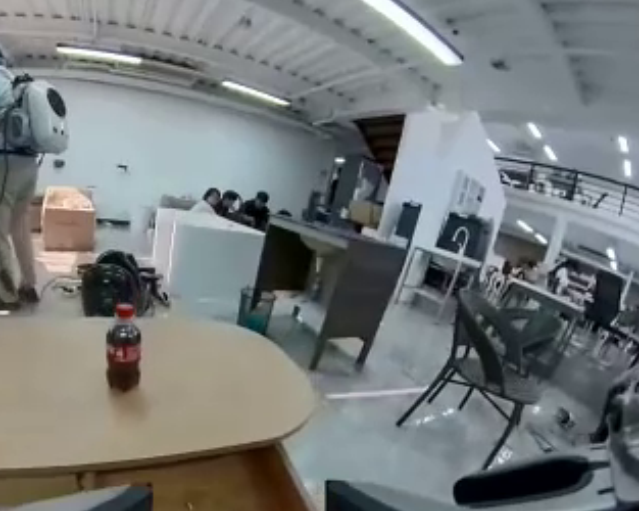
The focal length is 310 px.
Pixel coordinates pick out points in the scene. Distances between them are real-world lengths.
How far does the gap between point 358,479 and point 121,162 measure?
18.292ft

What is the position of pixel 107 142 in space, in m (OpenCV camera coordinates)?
(-3.351, -2.086, 4.393)

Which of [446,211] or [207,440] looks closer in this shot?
[207,440]

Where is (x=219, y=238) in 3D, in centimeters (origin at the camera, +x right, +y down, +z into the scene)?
(-76.4, -15.5, 234.3)

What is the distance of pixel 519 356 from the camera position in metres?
1.427

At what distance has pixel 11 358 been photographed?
388 millimetres

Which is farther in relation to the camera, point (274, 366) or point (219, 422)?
point (274, 366)

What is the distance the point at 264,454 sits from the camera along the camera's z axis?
502 mm

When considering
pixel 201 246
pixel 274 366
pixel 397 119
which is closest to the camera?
pixel 274 366

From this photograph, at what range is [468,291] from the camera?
4.744ft

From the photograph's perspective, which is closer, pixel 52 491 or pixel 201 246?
pixel 52 491

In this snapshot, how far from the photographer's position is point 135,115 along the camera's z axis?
456.8cm

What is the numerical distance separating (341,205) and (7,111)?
17.851ft

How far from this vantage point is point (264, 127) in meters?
5.785

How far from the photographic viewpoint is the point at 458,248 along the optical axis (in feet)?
12.978

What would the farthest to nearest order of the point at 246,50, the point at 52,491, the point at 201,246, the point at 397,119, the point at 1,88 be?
the point at 397,119 > the point at 246,50 > the point at 201,246 > the point at 1,88 > the point at 52,491

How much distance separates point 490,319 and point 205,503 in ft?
5.095

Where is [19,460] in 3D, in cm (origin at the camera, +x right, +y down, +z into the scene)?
(-38.6, 25.2, 21.8)

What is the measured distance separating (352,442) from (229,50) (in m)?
5.224

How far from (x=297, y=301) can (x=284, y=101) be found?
438.8 centimetres

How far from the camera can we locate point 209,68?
4.807 meters

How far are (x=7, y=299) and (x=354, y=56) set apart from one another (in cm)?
463.8

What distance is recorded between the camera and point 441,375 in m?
1.340
